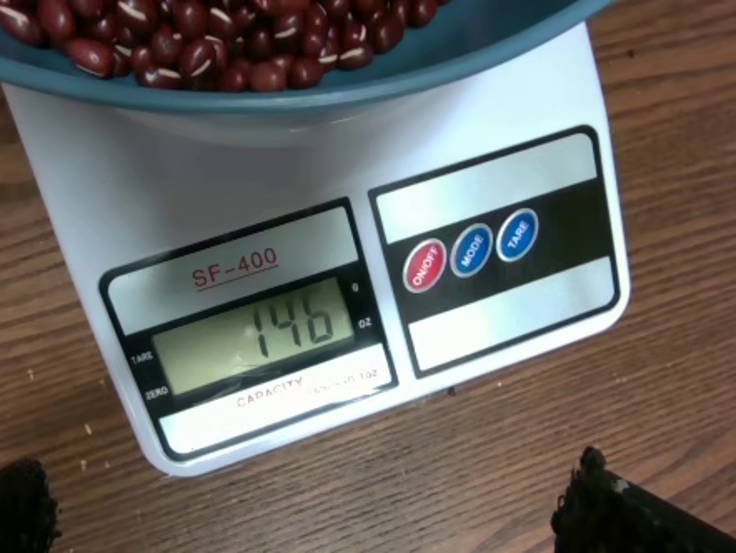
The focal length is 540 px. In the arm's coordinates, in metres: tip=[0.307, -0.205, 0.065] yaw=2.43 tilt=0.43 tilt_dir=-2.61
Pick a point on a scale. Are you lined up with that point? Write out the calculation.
Scale: at (322, 269)
Spot straight below the gripper: (286, 410)
Error right in the picture ≈ 0.009 m
Error up in the picture ≈ 0.040 m
Picture right, in the arm's axes = (cos(yaw), sin(yaw)) = (cos(2.43), sin(2.43)) = (-0.757, 0.653)
Picture up, in the arm's axes = (-sin(yaw), cos(yaw)) = (-0.653, -0.757)
Move = error right × picture right + error up × picture up = 0.009 × (-0.757, 0.653) + 0.040 × (-0.653, -0.757) = (-0.033, -0.024) m
Target = tip + move = (0.307, -0.205) + (-0.033, -0.024) = (0.274, -0.229) m
Distance to move = √((-0.033)² + (-0.024)²) = 0.041 m
Lined up (within 0.02 m)? 0.041 ≥ 0.02, so no
